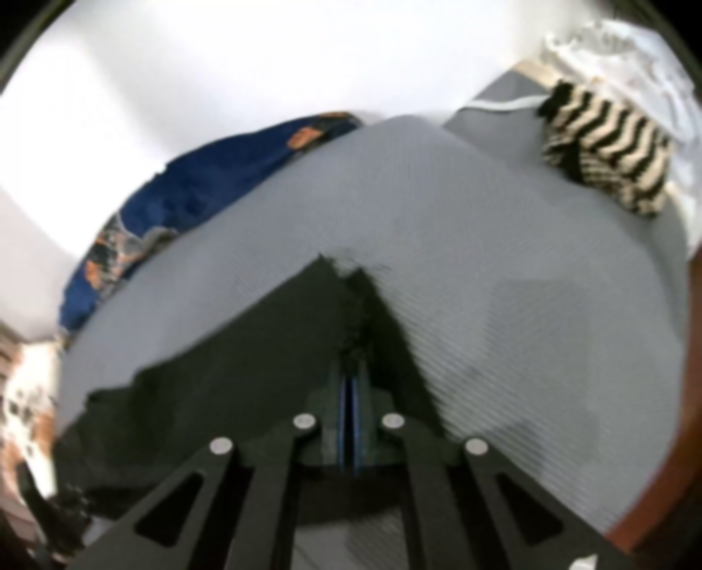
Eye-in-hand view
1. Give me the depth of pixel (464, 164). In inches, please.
~10.9 inches.
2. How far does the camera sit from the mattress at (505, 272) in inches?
~7.8 inches.
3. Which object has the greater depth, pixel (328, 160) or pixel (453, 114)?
Pixel (453, 114).
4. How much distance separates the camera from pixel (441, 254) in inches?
~8.9 inches.
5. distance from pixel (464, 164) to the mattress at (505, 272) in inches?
~6.4 inches.
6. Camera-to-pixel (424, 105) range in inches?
~17.6 inches.
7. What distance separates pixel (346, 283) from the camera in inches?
~9.3 inches.
